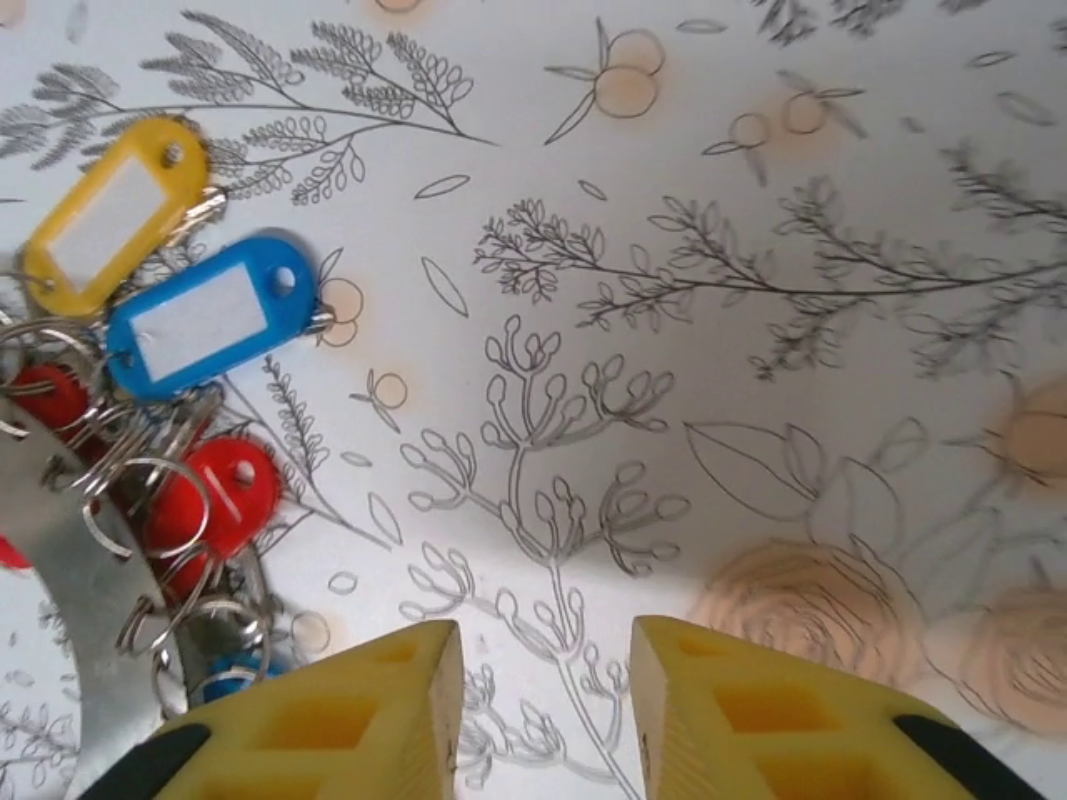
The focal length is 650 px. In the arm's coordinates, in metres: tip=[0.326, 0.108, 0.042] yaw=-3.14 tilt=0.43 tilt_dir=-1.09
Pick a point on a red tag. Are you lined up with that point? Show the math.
Red tag: at (227, 494)
Spot straight below the gripper: (578, 576)
Offset right in the image ≈ -0.071 m
Offset up in the image ≈ 0.015 m
Image right, in the arm's axes = (cos(yaw), sin(yaw)) = (cos(-3.14), sin(-3.14)) = (-1.000, -0.002)
Image up, in the arm's axes = (-sin(yaw), cos(yaw)) = (0.002, -1.000)
Move = offset right · image right + offset up · image up = -0.071 · (-1.000, -0.002) + 0.015 · (0.002, -1.000) = (0.071, -0.015) m
Goal = tip + move = (0.326, 0.108) + (0.071, -0.015) = (0.397, 0.093) m
Distance to move = √(0.071² + (-0.015)²) = 0.073 m
Lined up (within 0.02 m)? 0.073 ≥ 0.02, so no
